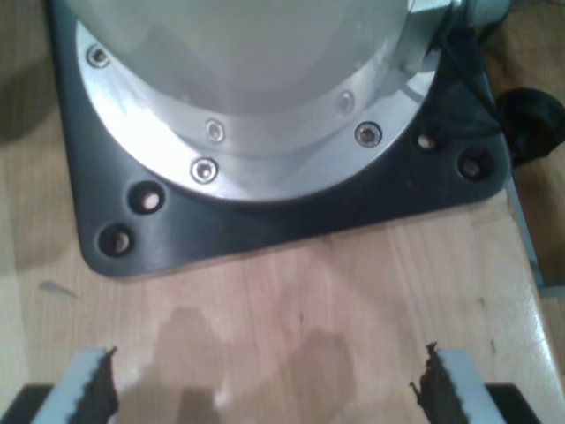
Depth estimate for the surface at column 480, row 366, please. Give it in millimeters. 174 mm
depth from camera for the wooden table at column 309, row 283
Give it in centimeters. 18 cm
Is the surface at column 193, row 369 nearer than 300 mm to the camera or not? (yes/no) Yes
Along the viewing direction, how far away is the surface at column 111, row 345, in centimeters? 18 cm
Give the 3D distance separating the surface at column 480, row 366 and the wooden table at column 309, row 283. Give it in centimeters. 6 cm
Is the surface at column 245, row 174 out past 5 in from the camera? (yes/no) Yes
